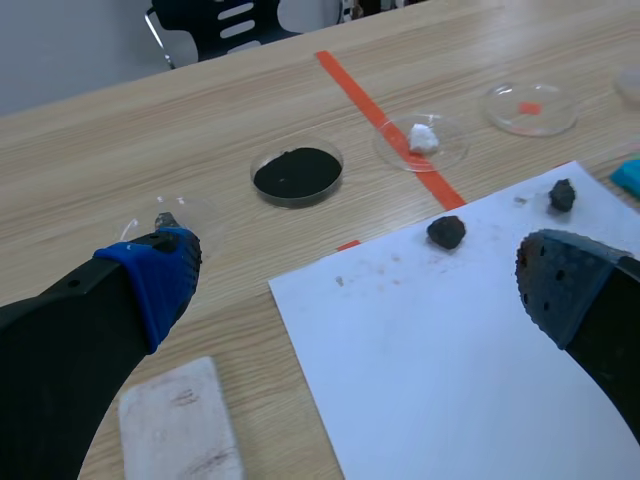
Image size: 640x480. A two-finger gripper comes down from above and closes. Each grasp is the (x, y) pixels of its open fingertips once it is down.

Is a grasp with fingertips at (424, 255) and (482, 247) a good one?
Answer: No

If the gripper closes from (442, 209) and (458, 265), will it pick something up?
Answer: Yes

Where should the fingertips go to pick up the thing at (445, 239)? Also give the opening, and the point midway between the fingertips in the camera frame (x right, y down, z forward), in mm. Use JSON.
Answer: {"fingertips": [[420, 216], [475, 254]], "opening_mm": 55, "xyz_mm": [99, -10, 317]}

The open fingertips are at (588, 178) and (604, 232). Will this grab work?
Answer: No

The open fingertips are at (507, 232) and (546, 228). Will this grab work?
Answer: No

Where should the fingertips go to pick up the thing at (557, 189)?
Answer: [[533, 202], [582, 199]]

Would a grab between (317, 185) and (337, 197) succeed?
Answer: Yes

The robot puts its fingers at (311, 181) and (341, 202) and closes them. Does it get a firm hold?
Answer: Yes

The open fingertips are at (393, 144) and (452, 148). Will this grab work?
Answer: Yes

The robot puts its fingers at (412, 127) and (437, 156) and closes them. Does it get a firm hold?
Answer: Yes

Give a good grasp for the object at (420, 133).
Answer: [[397, 139], [449, 144]]

